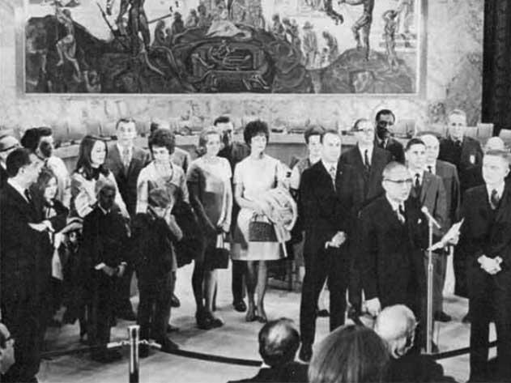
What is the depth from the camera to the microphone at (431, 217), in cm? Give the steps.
Opposite edges: (421, 207), (438, 229)
Physical span parallel to the image plane ≈ 23.5 cm
Span in the image = √((438 - 421)² + (229 - 207)²) = 28 px
Focal length ≈ 920 px
Depth = focal length · physical span / span in the image = 920 · 23.5 / 28 = 772.1 cm
